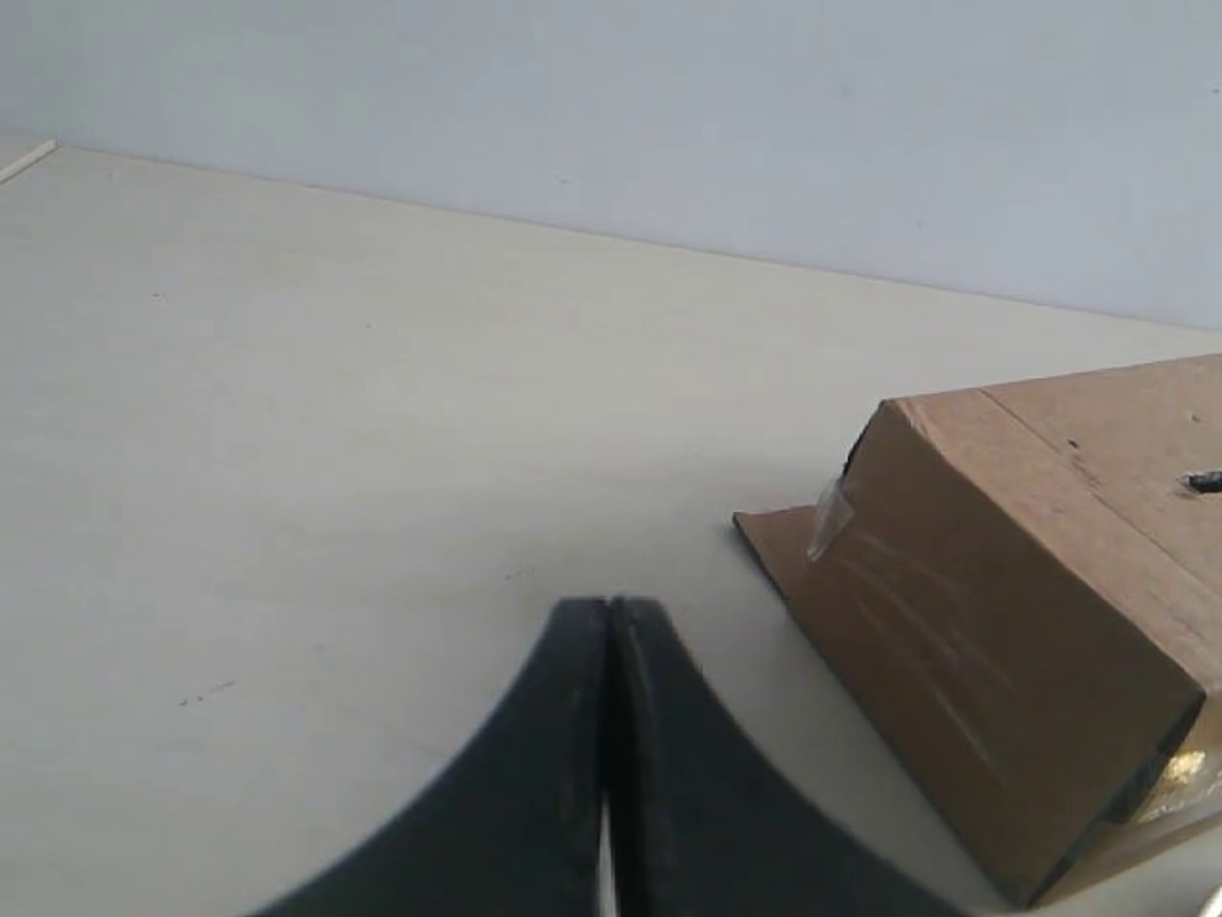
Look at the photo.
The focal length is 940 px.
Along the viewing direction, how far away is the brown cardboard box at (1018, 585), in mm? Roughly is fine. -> 282
